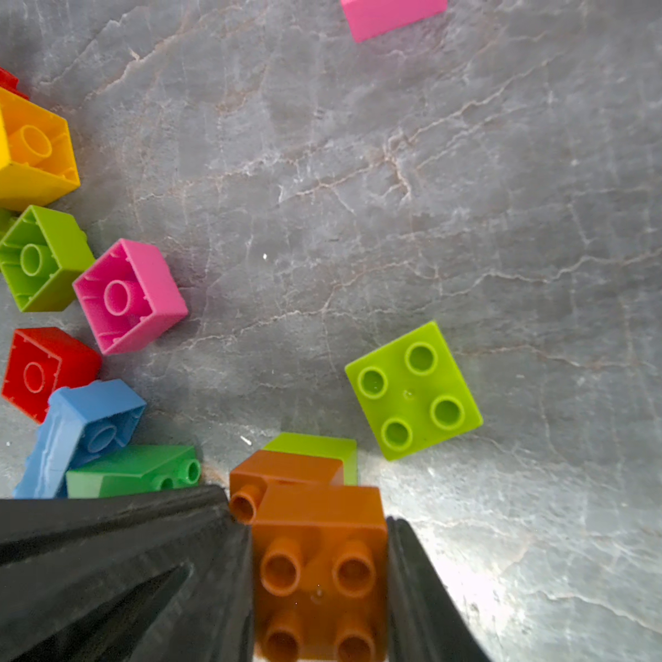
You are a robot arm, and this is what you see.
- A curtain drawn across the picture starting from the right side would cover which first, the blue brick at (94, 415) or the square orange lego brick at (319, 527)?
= the square orange lego brick
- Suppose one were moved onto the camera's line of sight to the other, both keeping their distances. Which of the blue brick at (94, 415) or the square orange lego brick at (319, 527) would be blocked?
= the blue brick
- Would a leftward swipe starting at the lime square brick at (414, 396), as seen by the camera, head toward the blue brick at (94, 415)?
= yes
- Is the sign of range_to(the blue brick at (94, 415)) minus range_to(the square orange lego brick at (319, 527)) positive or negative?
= positive
